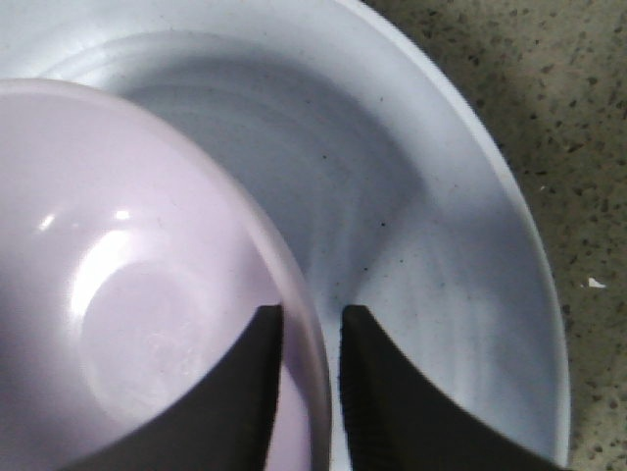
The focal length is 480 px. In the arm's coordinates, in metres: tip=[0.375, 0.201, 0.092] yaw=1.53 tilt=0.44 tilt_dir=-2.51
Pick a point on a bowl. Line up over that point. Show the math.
Bowl: pixel (140, 257)
Going straight down, the gripper lands at: (313, 340)
Error right in the image ≈ -0.058 m
Error up in the image ≈ 0.017 m
Image right, in the arm's axes = (cos(yaw), sin(yaw)) = (cos(1.53), sin(1.53)) = (0.041, 0.999)
Image up, in the arm's axes = (-sin(yaw), cos(yaw)) = (-0.999, 0.041)
Move = error right * image right + error up * image up = -0.058 * (0.041, 0.999) + 0.017 * (-0.999, 0.041) = (-0.019, -0.057) m
Target = tip + move = (0.375, 0.201) + (-0.019, -0.057) = (0.356, 0.144) m
Length of the move = sqrt((-0.019)^2 + (-0.057)^2) = 0.060 m
Already lined up (within 0.02 m)? 0.060 >= 0.02, so no
